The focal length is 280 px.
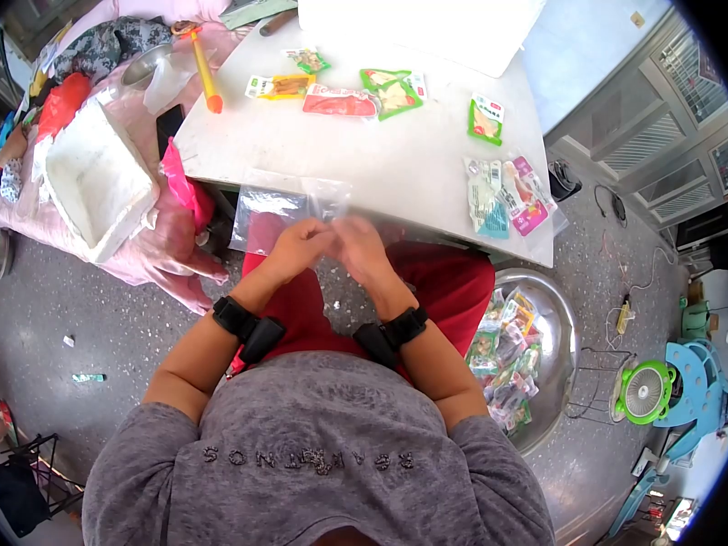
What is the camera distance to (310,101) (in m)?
0.45

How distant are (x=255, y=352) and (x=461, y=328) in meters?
0.36

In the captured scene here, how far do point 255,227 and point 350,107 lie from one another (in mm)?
281

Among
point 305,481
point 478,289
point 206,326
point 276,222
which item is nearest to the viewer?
point 305,481

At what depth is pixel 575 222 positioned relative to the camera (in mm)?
1086

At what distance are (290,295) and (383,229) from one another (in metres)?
0.49

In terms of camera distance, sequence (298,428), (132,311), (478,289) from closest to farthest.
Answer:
(298,428), (478,289), (132,311)

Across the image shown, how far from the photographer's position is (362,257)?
0.37 metres

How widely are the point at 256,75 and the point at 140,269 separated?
1.558ft

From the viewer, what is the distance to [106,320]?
0.74 m

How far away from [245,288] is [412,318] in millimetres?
216

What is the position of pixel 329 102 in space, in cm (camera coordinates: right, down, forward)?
(-6.0, -32.6, 45.7)

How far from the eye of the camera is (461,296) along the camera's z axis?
0.49m

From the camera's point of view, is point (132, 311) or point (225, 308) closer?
point (225, 308)

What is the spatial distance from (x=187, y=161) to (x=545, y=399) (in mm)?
1333

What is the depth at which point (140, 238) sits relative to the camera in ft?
1.37

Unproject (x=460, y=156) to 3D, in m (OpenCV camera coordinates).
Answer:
(0.188, -0.221, 0.476)

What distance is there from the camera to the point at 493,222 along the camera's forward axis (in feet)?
1.47

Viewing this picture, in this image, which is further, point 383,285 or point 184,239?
point 184,239

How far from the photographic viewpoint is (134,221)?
15.77 inches

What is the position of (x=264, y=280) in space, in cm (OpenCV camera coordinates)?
(-12.4, 0.9, 33.3)

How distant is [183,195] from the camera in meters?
0.42

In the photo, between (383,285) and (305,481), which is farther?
(383,285)
